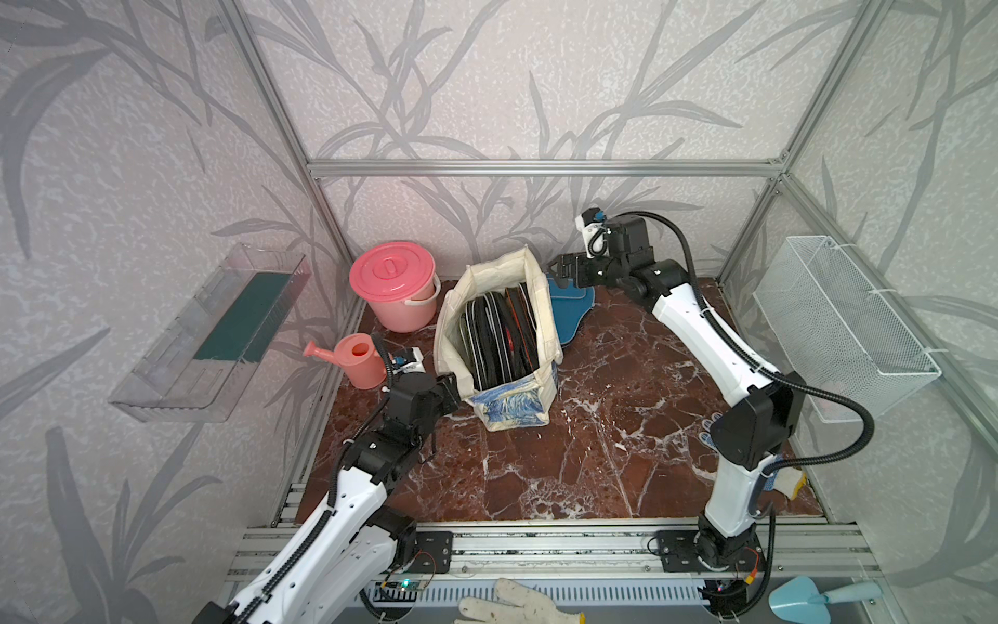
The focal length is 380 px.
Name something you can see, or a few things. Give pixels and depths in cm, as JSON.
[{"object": "aluminium cage frame", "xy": [352, 288], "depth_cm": 96.4}, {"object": "pink bucket with lid", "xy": [400, 282], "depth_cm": 97.4}]
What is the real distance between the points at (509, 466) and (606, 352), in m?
0.403
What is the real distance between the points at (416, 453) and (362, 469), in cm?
8.0
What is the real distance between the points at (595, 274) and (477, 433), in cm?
47.4
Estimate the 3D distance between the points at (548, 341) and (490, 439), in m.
0.288
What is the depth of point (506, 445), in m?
0.889
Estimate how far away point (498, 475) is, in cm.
85.1
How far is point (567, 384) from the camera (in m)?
0.996
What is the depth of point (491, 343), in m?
0.888
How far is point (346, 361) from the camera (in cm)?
90.5
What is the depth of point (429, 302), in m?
1.008
